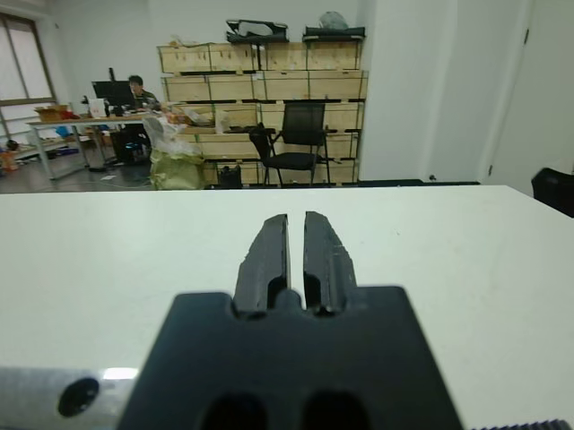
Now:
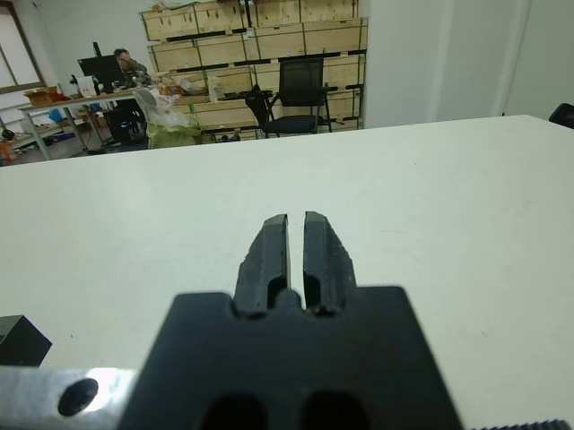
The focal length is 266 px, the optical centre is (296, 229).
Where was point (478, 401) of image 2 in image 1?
out of view
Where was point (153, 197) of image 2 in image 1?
[153, 249]
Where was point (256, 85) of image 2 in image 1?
[260, 123]
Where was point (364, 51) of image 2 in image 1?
[363, 100]
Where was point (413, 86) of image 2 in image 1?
[407, 135]
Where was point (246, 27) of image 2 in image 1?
[255, 69]
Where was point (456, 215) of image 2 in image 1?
[428, 296]
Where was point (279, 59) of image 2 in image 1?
[284, 101]
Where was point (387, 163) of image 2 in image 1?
[372, 230]
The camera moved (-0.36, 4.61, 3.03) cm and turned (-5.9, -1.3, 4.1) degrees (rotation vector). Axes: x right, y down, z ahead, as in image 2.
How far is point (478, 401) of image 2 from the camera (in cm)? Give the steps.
In image 1: out of view, so can't triangulate
Estimated depth ≈ 12.4 cm
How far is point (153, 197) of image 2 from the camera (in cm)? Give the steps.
In image 1: (153, 249)
Lens distortion: small
With the camera's turn undone = (153, 249) rotated by (5.9, 1.3, -4.1) degrees = (162, 231)
Shift in y = 231 - 197 = 34 px
Pixels from centre = 231 - 229 = 2 px
Depth = (focal length * move down - pixels from centre * move ahead) / shift = (266 * 4.61 - 2 * 3.03) / 34 = (1226.26 - 6.06) / 34 = 1220.2 / 34 = 35.9 cm
